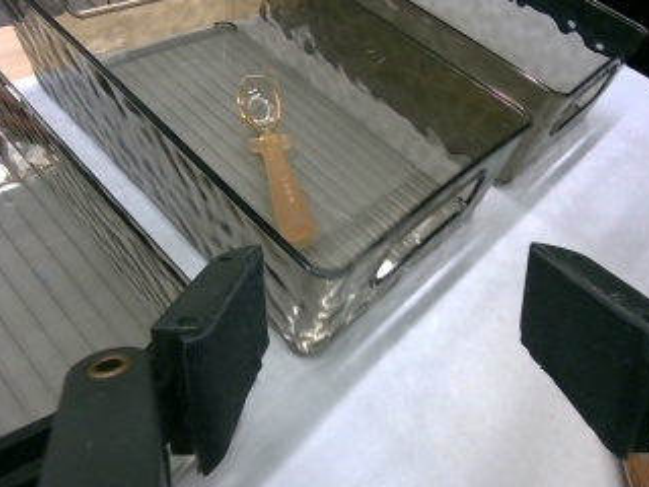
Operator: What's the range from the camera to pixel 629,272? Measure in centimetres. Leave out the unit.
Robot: 26.6
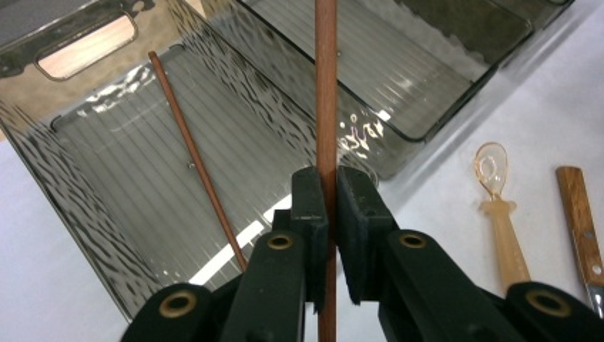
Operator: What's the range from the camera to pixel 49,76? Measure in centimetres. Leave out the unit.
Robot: 26.0
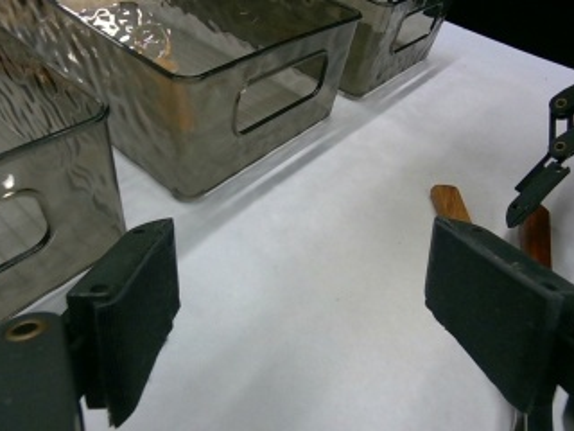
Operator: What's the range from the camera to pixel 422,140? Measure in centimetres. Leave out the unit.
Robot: 30.5
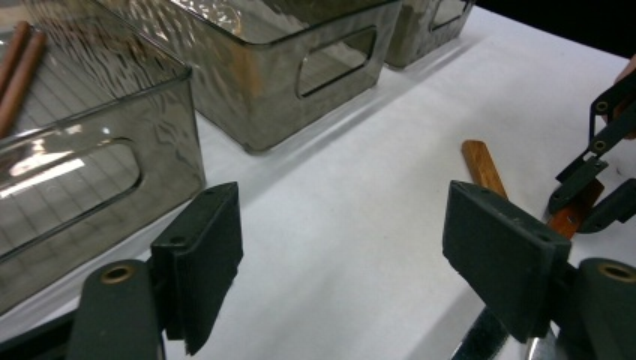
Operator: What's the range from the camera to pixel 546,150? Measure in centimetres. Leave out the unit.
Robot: 26.5
